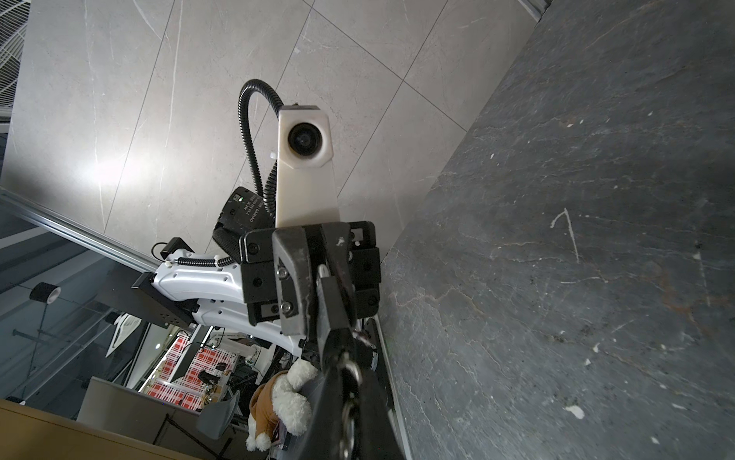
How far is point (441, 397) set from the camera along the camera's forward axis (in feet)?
1.12

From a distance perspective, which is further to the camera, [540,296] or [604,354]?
[540,296]

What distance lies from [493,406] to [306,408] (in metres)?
0.51

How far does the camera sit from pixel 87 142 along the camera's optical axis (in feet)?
1.93

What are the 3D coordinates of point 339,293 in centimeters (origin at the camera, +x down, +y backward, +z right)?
(2.6, -11.4, -1.3)

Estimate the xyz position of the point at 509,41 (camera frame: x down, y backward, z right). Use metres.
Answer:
(-0.422, -0.651, 0.336)

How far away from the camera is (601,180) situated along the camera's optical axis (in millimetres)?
298

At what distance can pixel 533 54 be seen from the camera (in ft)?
1.74

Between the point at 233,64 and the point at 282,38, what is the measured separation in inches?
4.91

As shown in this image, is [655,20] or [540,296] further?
[655,20]

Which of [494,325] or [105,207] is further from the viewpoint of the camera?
[105,207]

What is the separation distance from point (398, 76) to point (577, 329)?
595 mm

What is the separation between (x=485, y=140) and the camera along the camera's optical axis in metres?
0.54

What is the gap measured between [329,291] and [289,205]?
89 millimetres

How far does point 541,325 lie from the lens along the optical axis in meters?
0.28

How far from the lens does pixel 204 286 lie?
338 millimetres

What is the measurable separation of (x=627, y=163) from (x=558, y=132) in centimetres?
11.6

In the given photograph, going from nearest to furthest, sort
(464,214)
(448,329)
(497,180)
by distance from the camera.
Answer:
(448,329), (497,180), (464,214)

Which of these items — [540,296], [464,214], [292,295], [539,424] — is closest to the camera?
[292,295]

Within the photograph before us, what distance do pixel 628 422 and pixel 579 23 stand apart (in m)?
0.53

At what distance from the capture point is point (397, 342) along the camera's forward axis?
477 millimetres

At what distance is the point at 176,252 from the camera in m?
0.39

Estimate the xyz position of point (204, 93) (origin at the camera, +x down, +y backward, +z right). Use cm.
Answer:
(-30.1, -59.3, -38.7)
